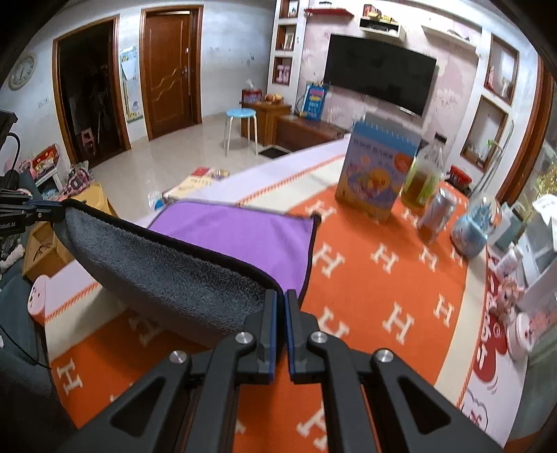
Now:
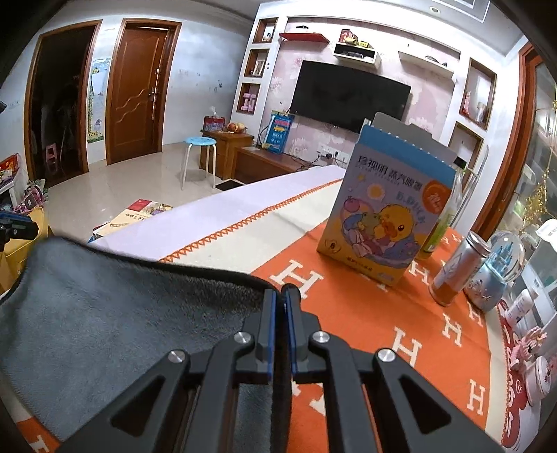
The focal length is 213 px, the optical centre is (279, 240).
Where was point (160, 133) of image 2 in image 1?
[199, 107]
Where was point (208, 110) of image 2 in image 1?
[245, 83]
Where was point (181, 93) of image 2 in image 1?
[215, 68]
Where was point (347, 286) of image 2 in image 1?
[351, 217]
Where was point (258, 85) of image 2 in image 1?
[290, 58]
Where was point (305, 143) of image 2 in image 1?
[340, 111]
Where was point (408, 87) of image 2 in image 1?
[433, 60]
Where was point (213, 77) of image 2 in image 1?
[245, 50]
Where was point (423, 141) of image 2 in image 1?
[397, 129]
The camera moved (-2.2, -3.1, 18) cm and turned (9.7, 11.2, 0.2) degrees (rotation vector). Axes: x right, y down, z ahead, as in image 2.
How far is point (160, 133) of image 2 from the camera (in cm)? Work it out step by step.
In image 1: (199, 107)
Lens distortion: too large to triangulate
Depth ≈ 256.7 cm
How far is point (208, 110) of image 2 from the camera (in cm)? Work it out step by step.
In image 1: (245, 83)
Lens distortion: too large to triangulate
Depth ≈ 300.9 cm
